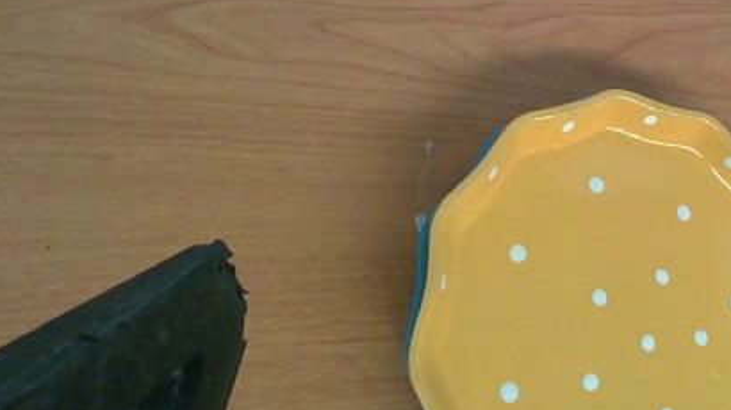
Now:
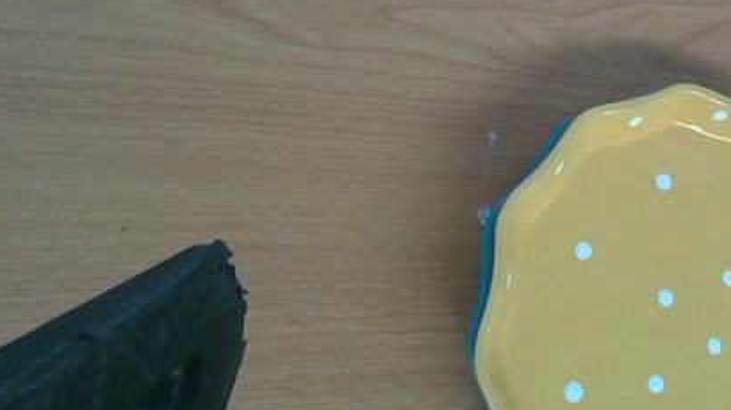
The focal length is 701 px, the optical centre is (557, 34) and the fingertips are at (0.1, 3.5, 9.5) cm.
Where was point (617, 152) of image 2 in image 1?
[551, 157]
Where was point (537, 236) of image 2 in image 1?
[471, 240]
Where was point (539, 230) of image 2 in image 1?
[473, 234]
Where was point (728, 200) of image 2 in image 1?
[659, 201]
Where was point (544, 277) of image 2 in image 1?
[479, 280]
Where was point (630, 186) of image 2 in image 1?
[563, 189]
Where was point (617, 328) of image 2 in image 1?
[552, 329]
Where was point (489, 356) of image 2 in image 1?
[423, 359]
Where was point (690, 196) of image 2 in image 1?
[623, 199]
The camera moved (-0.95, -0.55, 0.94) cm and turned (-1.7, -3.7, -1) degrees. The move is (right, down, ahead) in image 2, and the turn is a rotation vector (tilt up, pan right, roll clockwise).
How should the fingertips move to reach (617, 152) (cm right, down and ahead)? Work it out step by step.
Same point in image 1: (551, 157)
Lens distortion: small
With the camera's turn undone = (551, 157) rotated by (1.7, 3.7, 1) degrees = (594, 136)
Disparity in x = 594 − 617 = -23 px
Pixels from centre = 594 − 557 = 37 px
Depth = (focal length × move right − pixels from centre × move ahead) ÷ disparity = (701 × (-0.95) − 37 × 0.94) ÷ (-23) = (-665.95 − 34.78) ÷ (-23) = -700.73 ÷ (-23) = 30.5 cm
Right of the camera = (x − centre x) × depth ÷ focal length = (617 − 557) × 30.5 ÷ 701 = 2.6 cm
Down from the camera = (y − centre y) × depth ÷ focal length = (152 − 34) × 30.5 ÷ 701 = 5.1 cm
Offset = (right, down, depth) − fingertips = (2.6, 5.1, 30.5) − (0.1, 3.5, 9.5) = (2.5, 1.6, 21.0) cm
Is that point where the fingertips would close? no
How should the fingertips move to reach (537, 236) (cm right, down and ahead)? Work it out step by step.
Same point in image 1: (471, 240)
Lens distortion: small
With the camera's turn undone = (471, 240) rotated by (1.7, 3.7, 1) degrees = (514, 215)
Disparity in x = 514 − 537 = -23 px
Pixels from centre = 514 − 557 = -43 px
Depth = (focal length × move right − pixels from centre × move ahead) ÷ disparity = (701 × (-0.95) − (-43) × 0.94) ÷ (-23) = (-665.95 − (-40.42)) ÷ (-23) = -625.53 ÷ (-23) = 27.2 cm
Right of the camera = (x − centre x) × depth ÷ focal length = (537 − 557) × 27.2 ÷ 701 = -0.8 cm
Down from the camera = (y − centre y) × depth ÷ focal length = (236 − 34) × 27.2 ÷ 701 = 7.8 cm
Offset = (right, down, depth) − fingertips = (-0.8, 7.8, 27.2) − (0.1, 3.5, 9.5) = (-0.9, 4.3, 17.7) cm
Is that point where the fingertips would close? no
